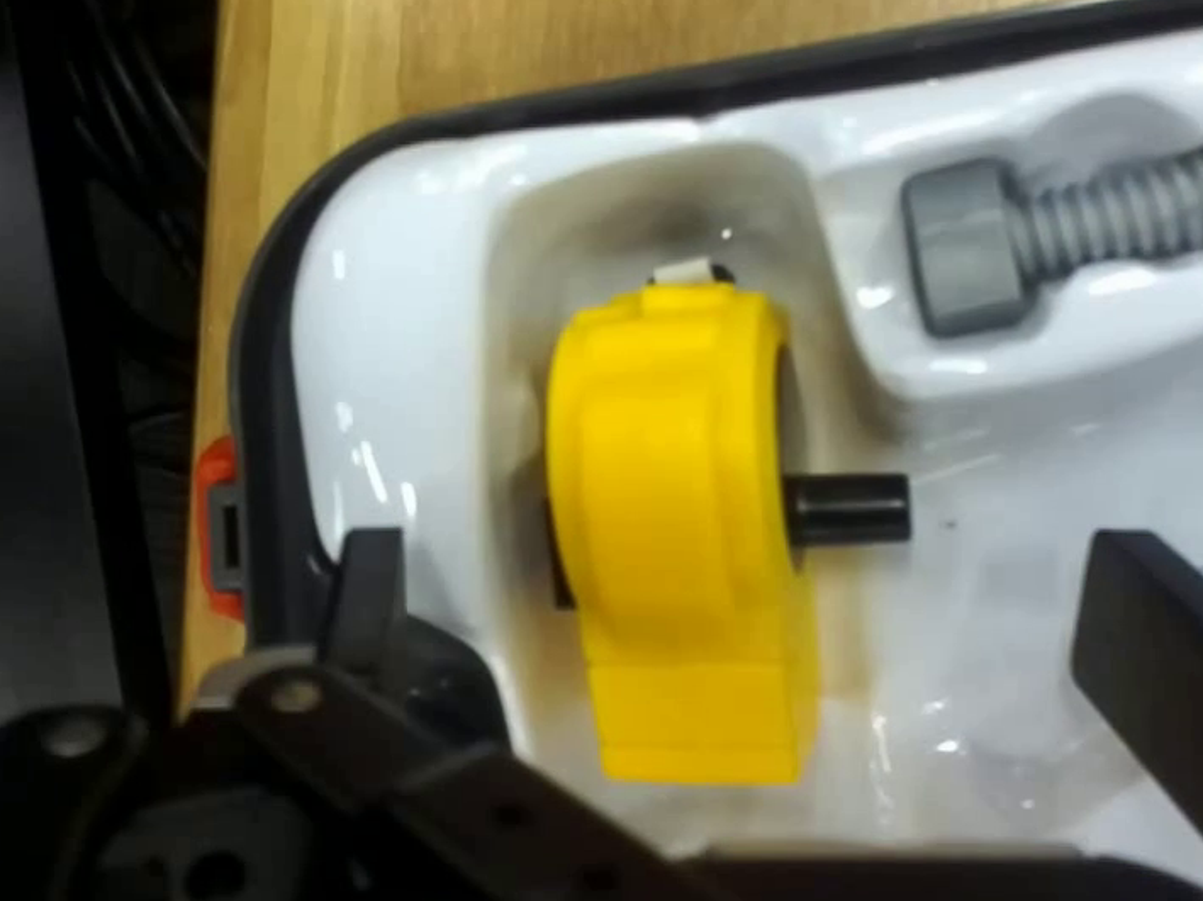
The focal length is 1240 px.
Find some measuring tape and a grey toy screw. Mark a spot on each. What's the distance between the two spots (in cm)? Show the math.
Measuring tape: pixel (677, 518), depth ≈ 13.9 cm
Grey toy screw: pixel (1178, 211), depth ≈ 13.1 cm
Offset across the image ≈ 6.1 cm
Depth offset = 13.9 - 13.1 = 0.8 cm
Straight-line distance = √(offset across the image² + depth offset²) = √(6.1² + 0.8²) = 6.2 cm
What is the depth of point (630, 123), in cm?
15.2
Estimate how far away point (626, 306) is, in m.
0.15
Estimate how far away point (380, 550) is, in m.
0.15
